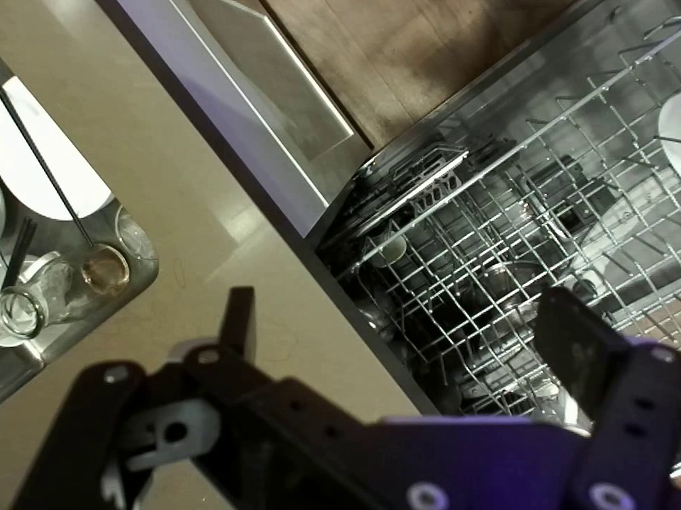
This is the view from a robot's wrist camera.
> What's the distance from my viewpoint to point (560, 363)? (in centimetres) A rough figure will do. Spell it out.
Fifteen centimetres
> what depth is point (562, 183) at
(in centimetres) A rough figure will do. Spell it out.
One hundred eight centimetres
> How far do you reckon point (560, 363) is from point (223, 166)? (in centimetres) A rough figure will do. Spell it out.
Thirty-one centimetres
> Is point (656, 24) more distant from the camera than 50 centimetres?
Yes
